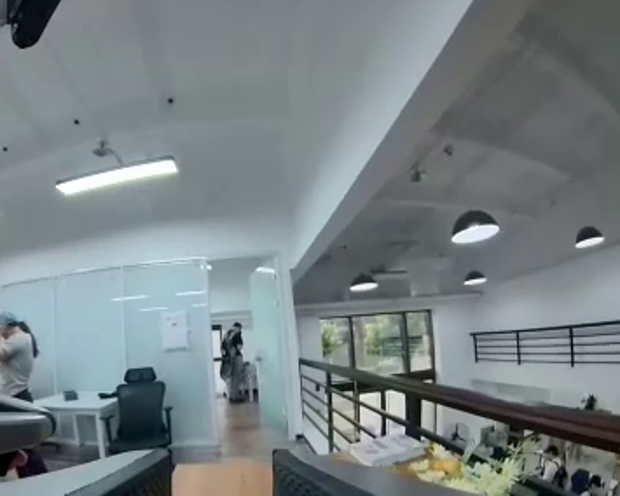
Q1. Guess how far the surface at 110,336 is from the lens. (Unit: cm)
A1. Looks like 245 centimetres.

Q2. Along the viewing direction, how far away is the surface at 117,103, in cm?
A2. About 215 centimetres from the camera.

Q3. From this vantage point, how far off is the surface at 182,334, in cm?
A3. I'd estimate 271 centimetres.

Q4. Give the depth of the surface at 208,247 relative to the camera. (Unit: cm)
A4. I'd say 316 centimetres.

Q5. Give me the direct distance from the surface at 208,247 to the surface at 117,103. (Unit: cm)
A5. ~190 centimetres

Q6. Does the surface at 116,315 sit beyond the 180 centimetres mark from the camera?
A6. Yes.

